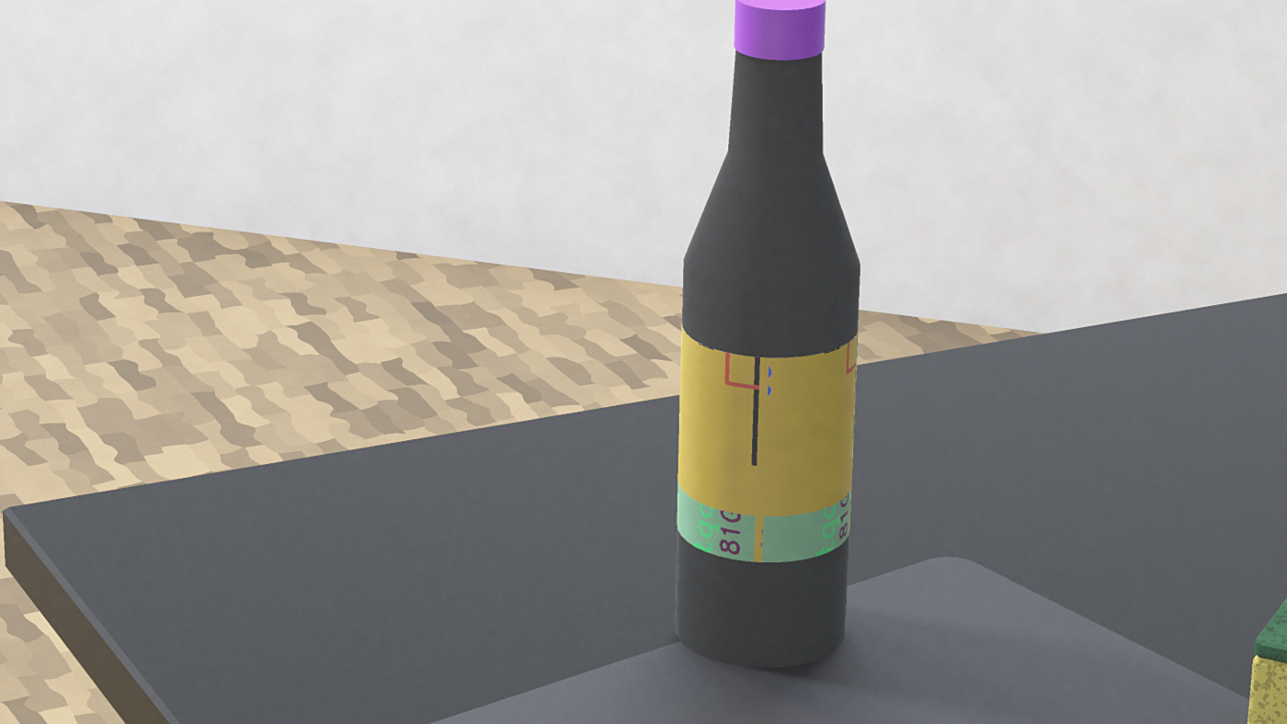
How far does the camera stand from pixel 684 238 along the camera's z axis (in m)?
4.012

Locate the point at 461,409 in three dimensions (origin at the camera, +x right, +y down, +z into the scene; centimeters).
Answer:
(-18.1, 4.7, 370.0)

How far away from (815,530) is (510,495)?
0.189m

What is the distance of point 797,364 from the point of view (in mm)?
1241

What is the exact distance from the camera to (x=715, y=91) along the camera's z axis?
394.1cm

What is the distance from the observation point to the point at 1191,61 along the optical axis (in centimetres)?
377.2

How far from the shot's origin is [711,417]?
1255 millimetres

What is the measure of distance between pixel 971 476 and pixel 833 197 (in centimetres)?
23.6

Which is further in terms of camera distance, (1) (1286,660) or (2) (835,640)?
(2) (835,640)

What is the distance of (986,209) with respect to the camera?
3896 mm

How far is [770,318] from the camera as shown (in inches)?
48.56

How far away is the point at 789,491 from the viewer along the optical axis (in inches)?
49.51

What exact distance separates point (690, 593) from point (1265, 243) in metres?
2.614

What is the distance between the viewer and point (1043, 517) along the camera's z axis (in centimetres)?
141.1

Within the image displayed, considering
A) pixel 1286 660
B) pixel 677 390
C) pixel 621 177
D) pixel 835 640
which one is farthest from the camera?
pixel 621 177

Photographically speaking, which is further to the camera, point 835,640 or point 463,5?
point 463,5

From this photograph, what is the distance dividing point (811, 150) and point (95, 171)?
10.015 feet

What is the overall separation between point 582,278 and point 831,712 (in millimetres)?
2812

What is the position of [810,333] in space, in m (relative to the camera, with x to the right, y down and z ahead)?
(0.056, -0.010, 1.238)

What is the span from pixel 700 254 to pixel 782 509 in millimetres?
92

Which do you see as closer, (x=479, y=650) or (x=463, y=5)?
(x=479, y=650)

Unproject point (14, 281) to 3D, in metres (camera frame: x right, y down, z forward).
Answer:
(-0.680, -0.087, 4.013)

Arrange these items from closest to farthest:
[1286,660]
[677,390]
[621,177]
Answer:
[1286,660]
[677,390]
[621,177]
